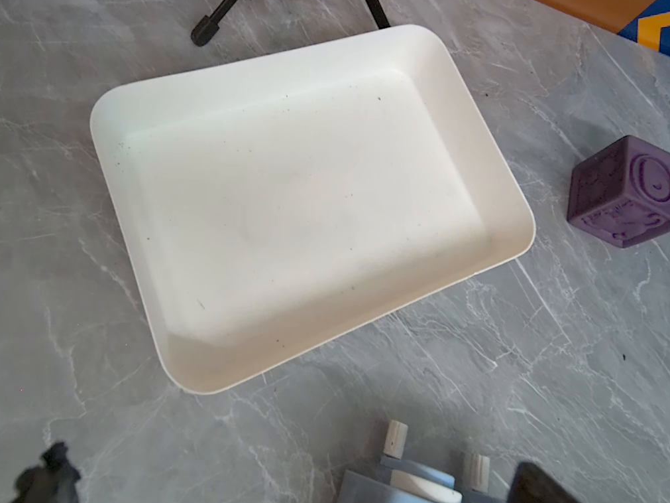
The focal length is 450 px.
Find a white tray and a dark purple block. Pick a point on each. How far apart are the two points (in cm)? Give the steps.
White tray: pixel (313, 188), depth ≈ 33.6 cm
Dark purple block: pixel (626, 199), depth ≈ 33.5 cm
Gap across the image ≈ 23.7 cm
Depth gap = 33.6 − 33.5 = 0.1 cm
Total distance = √(gap across the image² + depth gap²) = √(23.7² + 0.1²) = 23.7 cm
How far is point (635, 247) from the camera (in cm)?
38.9
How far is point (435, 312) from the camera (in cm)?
32.8
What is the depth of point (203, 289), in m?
0.296
